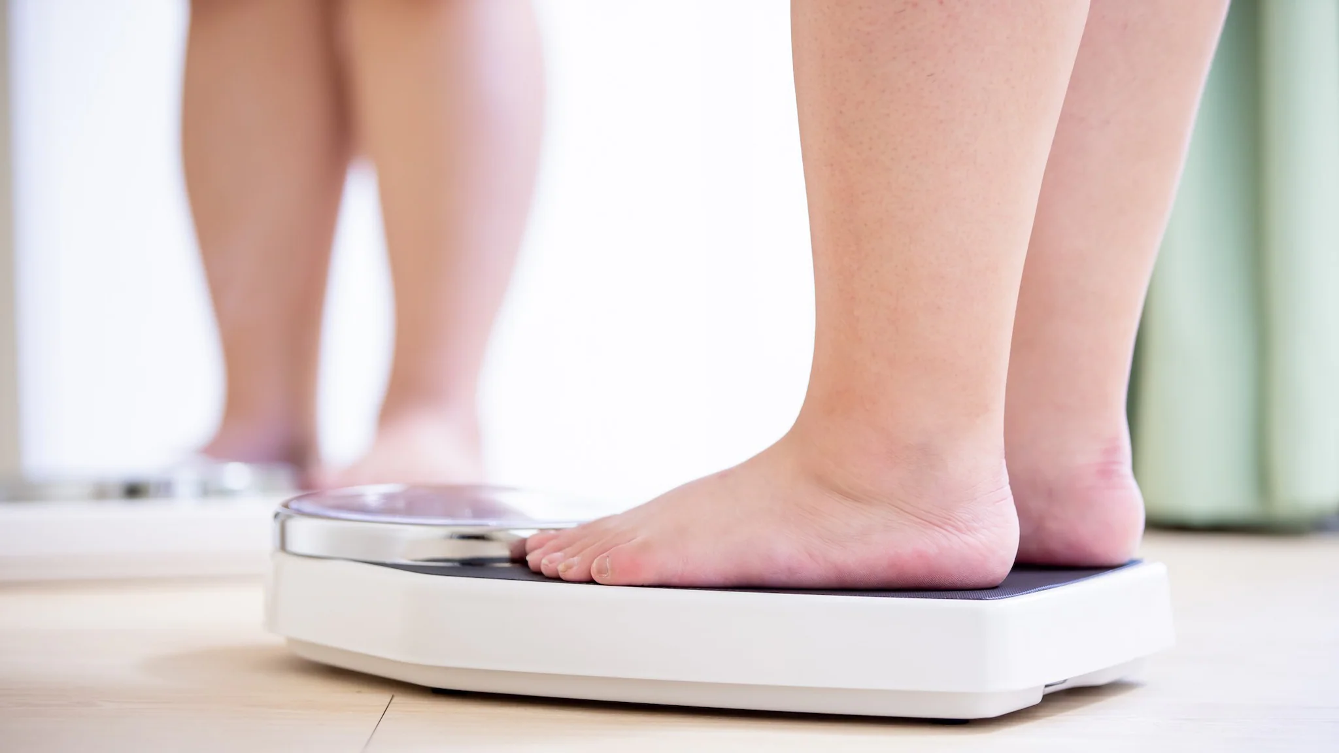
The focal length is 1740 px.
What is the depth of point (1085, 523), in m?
0.931
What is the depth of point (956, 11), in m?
0.798
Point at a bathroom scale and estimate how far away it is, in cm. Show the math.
Position in the image: (675, 639)
Opposite edges: (267, 585), (1164, 646)
Span in the image = sqrt((1164 - 267)^2 + (646 - 585)^2) = 899 px
Physical span ≈ 43.0 cm
Distance = focal length * physical span / span in the image = 1740 * 43.0 / 899 = 83.2 cm
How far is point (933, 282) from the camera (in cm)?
81.7
